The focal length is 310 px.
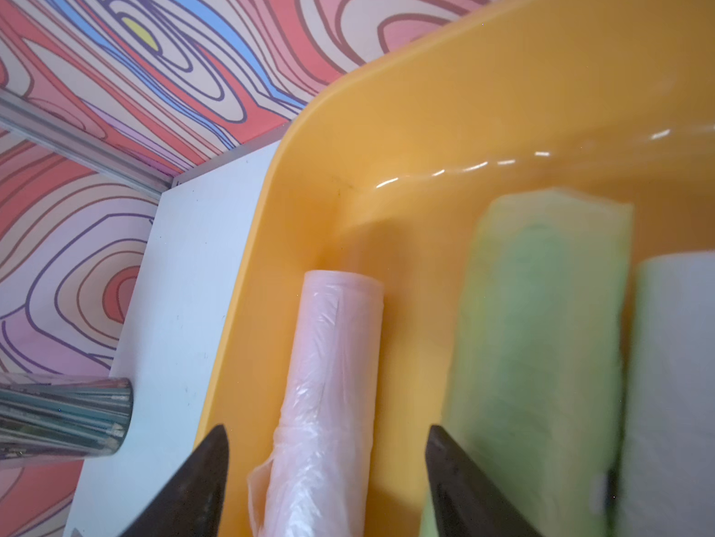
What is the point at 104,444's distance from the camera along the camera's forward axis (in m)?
0.33

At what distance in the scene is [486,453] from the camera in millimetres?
97

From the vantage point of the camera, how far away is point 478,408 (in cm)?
10.2

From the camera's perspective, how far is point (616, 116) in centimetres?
13.5

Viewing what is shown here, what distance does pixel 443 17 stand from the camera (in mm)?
234

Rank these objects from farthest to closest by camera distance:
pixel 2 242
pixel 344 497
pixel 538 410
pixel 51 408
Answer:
pixel 2 242 → pixel 51 408 → pixel 344 497 → pixel 538 410

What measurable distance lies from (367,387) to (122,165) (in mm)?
532

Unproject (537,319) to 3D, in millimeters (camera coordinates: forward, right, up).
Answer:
(97, 52, -14)

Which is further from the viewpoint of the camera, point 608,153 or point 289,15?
point 289,15

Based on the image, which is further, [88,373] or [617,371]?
[88,373]

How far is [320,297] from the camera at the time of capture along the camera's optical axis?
16.6 centimetres

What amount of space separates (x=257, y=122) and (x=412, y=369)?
32.2 cm

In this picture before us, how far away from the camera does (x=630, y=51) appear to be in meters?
0.12

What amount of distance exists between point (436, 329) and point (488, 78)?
0.11m

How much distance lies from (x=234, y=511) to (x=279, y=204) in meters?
0.16

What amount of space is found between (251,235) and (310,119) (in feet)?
0.23

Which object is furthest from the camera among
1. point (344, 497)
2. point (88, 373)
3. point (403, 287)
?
point (88, 373)

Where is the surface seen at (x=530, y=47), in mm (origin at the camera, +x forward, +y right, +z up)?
(121, 63, 76)

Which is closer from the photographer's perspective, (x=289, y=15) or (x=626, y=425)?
(x=626, y=425)

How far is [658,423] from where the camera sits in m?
0.09

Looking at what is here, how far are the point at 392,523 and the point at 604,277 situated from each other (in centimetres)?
14.2

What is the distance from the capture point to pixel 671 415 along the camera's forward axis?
8.8 cm

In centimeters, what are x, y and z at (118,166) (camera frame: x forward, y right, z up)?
(45.4, -38.4, 15.2)
